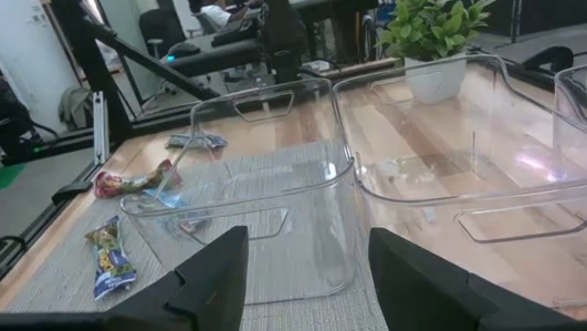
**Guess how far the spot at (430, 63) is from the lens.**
Roughly 557 millimetres from the viewpoint.

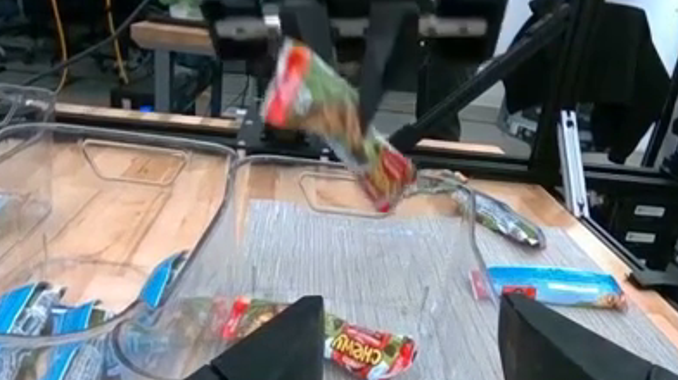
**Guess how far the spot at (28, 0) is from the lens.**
Roughly 3402 millimetres from the viewpoint.

